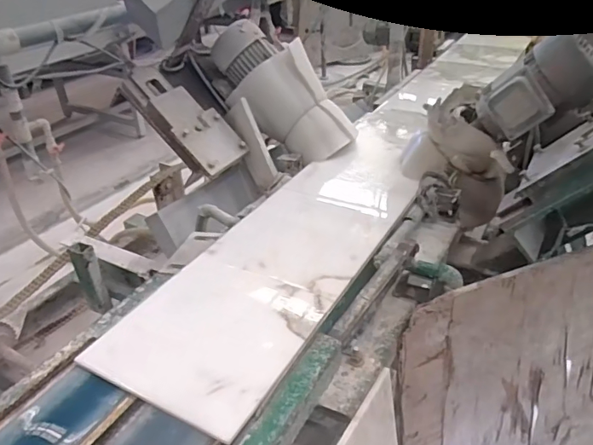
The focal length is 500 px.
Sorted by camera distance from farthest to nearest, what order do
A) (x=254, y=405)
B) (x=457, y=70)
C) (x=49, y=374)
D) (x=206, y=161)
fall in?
(x=457, y=70)
(x=206, y=161)
(x=49, y=374)
(x=254, y=405)

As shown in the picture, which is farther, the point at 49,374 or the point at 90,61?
the point at 90,61

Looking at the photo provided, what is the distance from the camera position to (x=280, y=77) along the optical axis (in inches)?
52.79

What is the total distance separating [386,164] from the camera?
1402 mm

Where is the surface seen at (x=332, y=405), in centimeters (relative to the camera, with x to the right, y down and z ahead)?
(5.5, 27.9, 75.8)

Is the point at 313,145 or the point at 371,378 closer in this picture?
the point at 371,378

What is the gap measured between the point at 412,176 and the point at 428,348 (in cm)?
47.9

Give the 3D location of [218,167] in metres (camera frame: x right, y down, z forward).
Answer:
(-0.202, -0.142, 1.283)

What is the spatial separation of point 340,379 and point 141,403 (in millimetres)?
307

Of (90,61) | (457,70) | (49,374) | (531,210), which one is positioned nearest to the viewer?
(49,374)

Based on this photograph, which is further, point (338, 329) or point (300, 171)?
point (300, 171)

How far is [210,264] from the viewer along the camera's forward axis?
3.180ft

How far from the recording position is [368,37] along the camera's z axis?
254.5 cm

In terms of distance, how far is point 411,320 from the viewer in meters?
0.864

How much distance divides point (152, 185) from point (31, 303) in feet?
2.050

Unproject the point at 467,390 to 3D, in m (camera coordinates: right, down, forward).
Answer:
(0.339, 0.333, 0.983)

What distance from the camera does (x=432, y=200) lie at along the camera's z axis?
113.9cm

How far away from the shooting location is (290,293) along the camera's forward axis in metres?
0.892

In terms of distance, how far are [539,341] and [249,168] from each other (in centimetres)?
85.7

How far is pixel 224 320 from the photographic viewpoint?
82.2 cm

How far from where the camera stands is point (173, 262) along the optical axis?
1120 mm

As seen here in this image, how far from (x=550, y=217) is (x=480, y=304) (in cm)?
29.7

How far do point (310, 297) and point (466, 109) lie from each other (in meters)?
0.641
